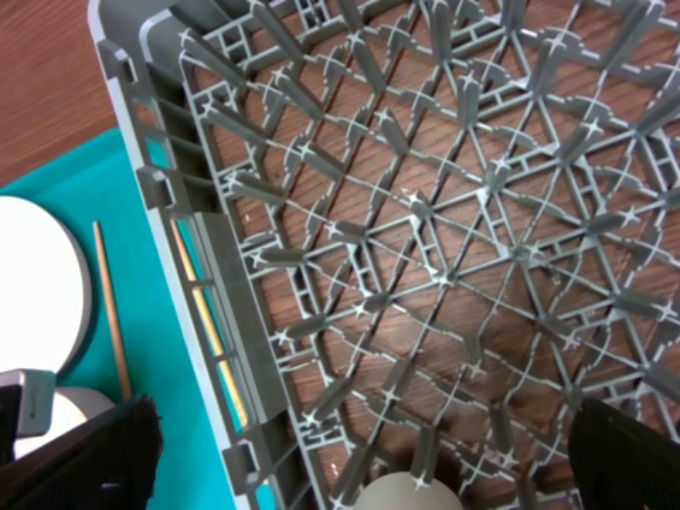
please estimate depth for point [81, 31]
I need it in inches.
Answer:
17.9 in
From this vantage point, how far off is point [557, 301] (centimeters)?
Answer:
31.8 cm
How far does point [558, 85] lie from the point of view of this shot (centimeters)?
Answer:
32.9 cm
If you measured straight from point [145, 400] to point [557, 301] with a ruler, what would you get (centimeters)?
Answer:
29.6 cm
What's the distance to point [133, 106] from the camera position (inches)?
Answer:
12.7 in
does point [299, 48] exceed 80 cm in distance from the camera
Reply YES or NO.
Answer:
NO
